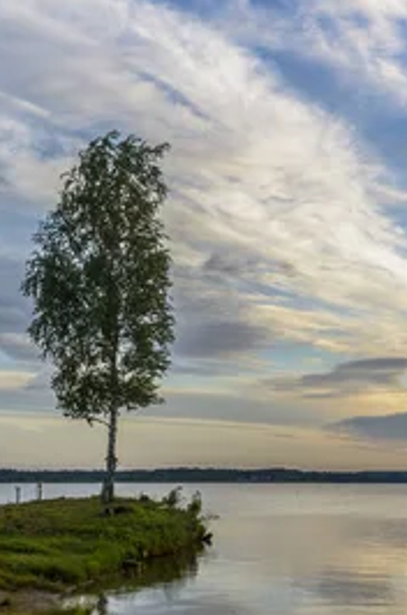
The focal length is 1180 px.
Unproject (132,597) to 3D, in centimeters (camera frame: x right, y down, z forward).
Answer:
(-273, 1135, 4842)

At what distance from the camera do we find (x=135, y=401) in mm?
70441

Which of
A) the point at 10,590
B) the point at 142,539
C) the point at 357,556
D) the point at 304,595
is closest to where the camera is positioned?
the point at 10,590

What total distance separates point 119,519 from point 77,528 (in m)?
6.01

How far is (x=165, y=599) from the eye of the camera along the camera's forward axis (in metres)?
48.2

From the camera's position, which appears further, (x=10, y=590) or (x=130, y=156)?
(x=130, y=156)

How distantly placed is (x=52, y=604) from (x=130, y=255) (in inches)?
1263

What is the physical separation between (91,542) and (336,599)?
1453 centimetres

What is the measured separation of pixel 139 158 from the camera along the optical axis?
71219mm

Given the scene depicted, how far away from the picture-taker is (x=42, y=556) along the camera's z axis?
51.7 m

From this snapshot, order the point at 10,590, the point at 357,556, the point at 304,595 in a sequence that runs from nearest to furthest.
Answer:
the point at 10,590 < the point at 304,595 < the point at 357,556

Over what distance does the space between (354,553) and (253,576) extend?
839 inches

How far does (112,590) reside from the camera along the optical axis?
50.5m

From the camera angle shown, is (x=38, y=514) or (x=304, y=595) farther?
(x=38, y=514)

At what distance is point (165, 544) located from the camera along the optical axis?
230ft

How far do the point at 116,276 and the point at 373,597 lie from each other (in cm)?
2621

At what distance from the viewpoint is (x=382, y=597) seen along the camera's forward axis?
51.2m

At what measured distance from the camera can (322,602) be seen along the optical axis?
161 feet

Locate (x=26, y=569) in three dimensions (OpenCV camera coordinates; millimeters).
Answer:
(-6843, 10135, 48021)

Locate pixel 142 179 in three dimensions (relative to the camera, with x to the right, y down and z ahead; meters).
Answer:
(-3.70, -7.74, 71.29)

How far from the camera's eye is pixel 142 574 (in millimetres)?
59209

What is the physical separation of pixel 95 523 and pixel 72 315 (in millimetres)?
12130
